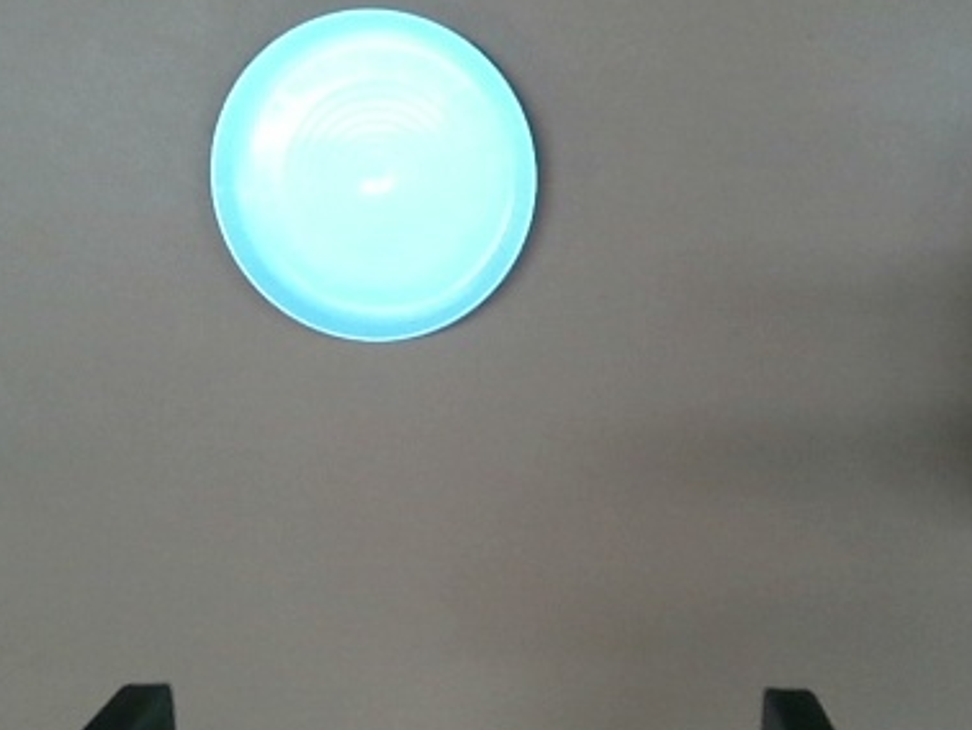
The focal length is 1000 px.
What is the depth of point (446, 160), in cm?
57.0
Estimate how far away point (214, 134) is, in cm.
56.2
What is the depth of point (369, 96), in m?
0.564
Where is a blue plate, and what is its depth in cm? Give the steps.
Location: (376, 170)
Edge pixels: (374, 11), (374, 340)
Apparent size = 340 - 11 = 329 px
Real size ≈ 18.5 cm
Distance = focal length × real size / apparent size = 1000 × 18.5 / 329 = 56.2 cm
